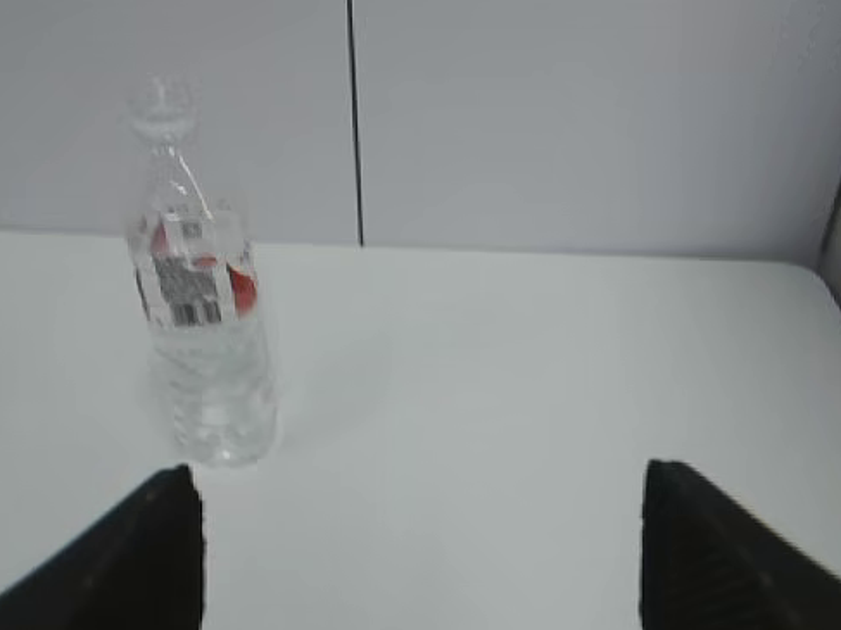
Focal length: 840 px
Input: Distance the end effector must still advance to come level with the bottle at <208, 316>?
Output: About 33.2 centimetres.
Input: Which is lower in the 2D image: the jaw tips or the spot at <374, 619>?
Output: The spot at <374, 619>.
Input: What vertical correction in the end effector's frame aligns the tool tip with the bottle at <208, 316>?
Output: 10.5 centimetres down.
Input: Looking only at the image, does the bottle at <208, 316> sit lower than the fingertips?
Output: No.
